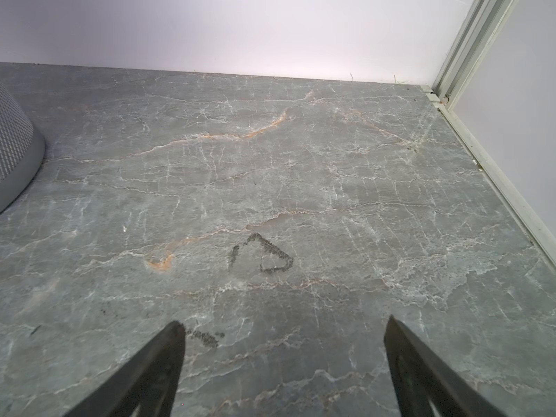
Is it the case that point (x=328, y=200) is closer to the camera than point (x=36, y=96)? Yes.
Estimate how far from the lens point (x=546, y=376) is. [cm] 14.2
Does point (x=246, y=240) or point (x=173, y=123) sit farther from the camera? point (x=173, y=123)
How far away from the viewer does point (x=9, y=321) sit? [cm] 15.7
